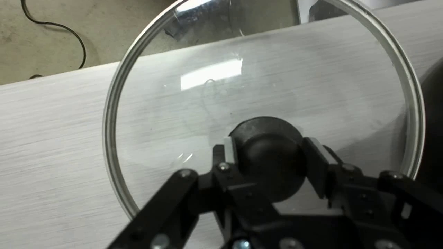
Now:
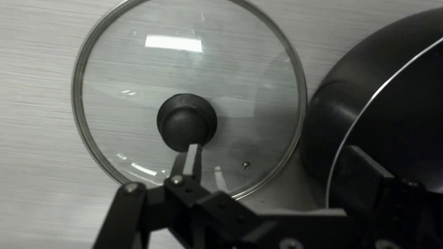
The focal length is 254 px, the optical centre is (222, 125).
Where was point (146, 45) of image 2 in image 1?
hidden
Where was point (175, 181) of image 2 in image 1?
on the gripper
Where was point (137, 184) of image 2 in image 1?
on the gripper
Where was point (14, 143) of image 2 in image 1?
out of view
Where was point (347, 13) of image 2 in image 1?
[410, 58]
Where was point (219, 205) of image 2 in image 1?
on the gripper
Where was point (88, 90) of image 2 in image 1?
hidden
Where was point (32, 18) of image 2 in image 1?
[152, 150]
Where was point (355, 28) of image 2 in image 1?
[421, 67]
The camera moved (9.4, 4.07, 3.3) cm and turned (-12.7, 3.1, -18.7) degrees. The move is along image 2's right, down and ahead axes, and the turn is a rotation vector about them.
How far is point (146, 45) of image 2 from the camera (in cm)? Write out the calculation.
In image 1: hidden, so can't triangulate
Estimated depth ≈ 25.3 cm
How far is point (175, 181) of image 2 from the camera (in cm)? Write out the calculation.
In image 1: it moves with the camera, so can't triangulate
Estimated depth ≈ 11.3 cm
